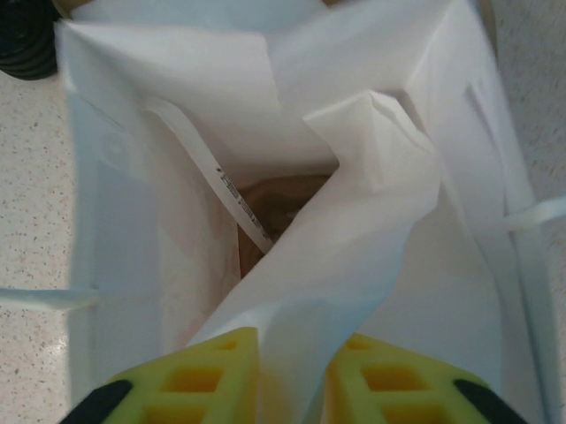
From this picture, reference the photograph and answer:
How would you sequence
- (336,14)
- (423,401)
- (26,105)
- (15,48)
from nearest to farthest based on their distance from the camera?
(423,401)
(336,14)
(15,48)
(26,105)

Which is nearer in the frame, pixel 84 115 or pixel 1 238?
pixel 84 115

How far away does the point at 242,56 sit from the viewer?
100 millimetres

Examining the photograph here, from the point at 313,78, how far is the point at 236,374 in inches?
3.62

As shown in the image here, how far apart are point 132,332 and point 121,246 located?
0.027m

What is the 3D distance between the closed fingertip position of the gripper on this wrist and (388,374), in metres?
0.030

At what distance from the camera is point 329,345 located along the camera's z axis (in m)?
0.077

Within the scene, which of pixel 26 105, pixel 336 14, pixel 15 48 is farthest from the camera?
pixel 26 105

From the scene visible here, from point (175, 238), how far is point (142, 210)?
2.9cm

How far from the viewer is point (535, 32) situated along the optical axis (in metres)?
0.357

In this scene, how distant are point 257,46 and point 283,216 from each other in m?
0.232

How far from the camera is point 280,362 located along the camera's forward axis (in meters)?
0.078

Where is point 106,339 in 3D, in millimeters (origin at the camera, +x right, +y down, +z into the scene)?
(-48, 34, 94)

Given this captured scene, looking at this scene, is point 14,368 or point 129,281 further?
point 14,368

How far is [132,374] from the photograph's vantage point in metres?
0.066

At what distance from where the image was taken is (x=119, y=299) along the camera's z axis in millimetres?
101

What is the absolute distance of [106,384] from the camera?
0.063m

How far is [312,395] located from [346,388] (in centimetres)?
1.6

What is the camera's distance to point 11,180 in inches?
14.43

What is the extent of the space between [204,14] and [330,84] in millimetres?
287

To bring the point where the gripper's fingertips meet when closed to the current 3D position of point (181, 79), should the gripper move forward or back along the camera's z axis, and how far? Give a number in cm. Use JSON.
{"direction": "forward", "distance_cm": 1.8}

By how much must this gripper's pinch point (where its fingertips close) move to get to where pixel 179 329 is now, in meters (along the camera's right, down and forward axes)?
(-0.044, 0.012, 0.047)

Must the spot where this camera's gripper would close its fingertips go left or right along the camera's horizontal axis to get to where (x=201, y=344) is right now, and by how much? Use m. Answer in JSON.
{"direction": "left", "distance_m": 0.020}

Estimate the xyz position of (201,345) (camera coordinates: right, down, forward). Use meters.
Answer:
(-0.019, 0.029, 0.078)

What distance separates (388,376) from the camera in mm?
71

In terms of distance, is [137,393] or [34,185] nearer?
[137,393]

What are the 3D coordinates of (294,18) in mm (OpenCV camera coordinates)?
(10, -192, 336)
